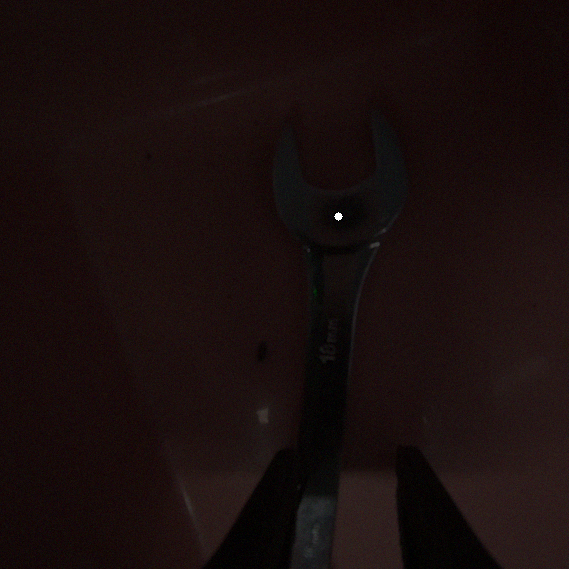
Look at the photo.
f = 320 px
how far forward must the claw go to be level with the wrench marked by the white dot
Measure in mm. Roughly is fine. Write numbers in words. Twenty-eight millimetres.
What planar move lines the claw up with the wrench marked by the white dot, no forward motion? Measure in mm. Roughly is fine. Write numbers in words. Two millimetres to the right; sixty-three millimetres up.
